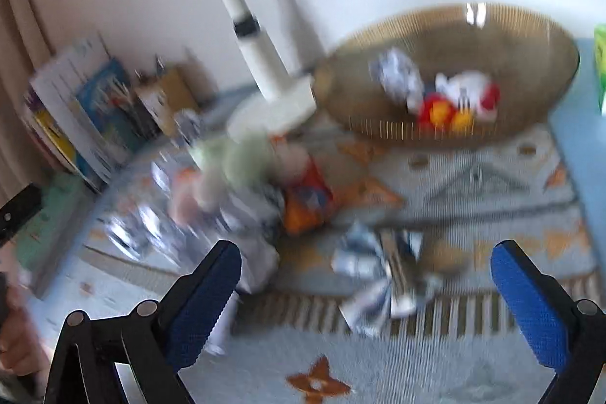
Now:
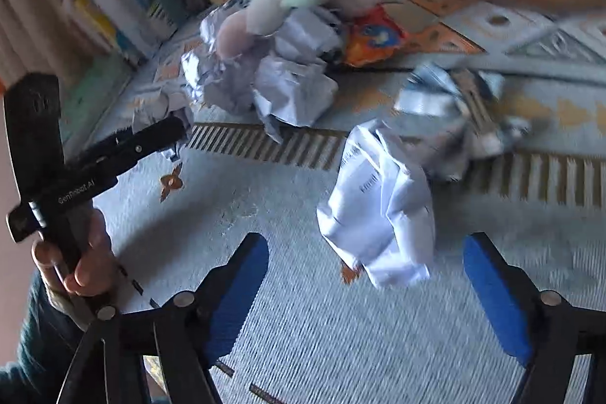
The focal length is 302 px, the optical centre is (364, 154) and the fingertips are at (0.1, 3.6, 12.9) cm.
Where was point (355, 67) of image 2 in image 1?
[293, 236]
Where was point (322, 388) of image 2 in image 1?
out of view
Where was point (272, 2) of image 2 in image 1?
[216, 179]
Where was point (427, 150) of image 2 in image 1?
[358, 309]
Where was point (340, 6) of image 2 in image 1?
[275, 176]
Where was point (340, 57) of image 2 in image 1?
[280, 227]
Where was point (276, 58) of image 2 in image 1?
[225, 230]
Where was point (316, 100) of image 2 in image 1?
[263, 268]
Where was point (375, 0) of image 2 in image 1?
[306, 162]
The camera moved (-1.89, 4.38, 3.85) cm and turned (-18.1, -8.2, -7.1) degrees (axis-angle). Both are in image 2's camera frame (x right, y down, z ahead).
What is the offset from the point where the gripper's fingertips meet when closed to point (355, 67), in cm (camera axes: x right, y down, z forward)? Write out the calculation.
Same point in image 1: (293, 236)
Lens distortion: too large to triangulate
Depth ≈ 21.5 cm
Right of the camera ≈ -0.6 cm
Down from the camera ≈ -6.4 cm
From the fingertips = (right, down, depth) - fingertips = (-0.6, -6.4, 21.5) - (0.1, 3.6, 12.9) = (-0.7, -10.0, 8.6) cm
Is that point where the fingertips would close? no
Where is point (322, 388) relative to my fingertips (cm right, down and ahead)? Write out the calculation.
Same point in image 1: out of view, so can't triangulate
Depth ≈ 11.6 cm
Right of the camera ≈ -2.1 cm
Down from the camera ≈ 11.6 cm
From the fingertips = (right, down, depth) - fingertips = (-2.1, 11.6, 11.6) - (0.1, 3.6, 12.9) = (-2.2, 8.0, -1.3) cm
Is that point where the fingertips would close? no
